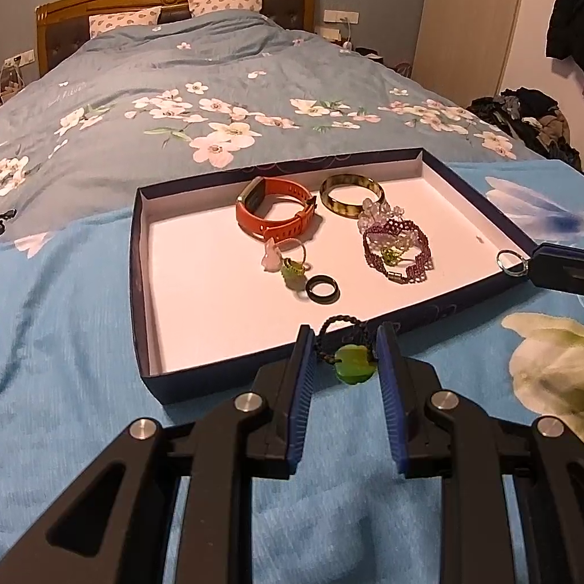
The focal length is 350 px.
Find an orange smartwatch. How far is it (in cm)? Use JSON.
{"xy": [253, 194], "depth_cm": 28.7}
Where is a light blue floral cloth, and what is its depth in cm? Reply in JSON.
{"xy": [72, 336], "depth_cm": 17.7}
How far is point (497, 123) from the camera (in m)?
1.573
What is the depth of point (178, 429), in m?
0.072
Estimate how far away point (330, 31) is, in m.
2.075
